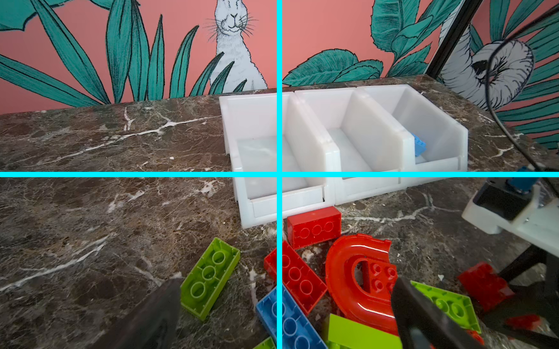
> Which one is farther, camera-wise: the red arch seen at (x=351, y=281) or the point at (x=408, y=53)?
The point at (x=408, y=53).
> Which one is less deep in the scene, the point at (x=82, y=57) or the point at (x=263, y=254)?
The point at (x=263, y=254).
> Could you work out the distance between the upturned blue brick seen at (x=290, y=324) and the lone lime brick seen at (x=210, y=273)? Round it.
9 centimeters.
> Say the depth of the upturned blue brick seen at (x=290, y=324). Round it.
20 centimeters.
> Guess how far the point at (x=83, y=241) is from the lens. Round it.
25 centimeters.
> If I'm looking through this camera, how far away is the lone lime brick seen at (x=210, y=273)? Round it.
23 centimeters.
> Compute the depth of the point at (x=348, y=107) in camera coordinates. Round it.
39 centimeters.
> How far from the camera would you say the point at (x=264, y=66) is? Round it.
51 centimeters.
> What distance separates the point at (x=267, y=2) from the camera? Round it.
43 centimeters.
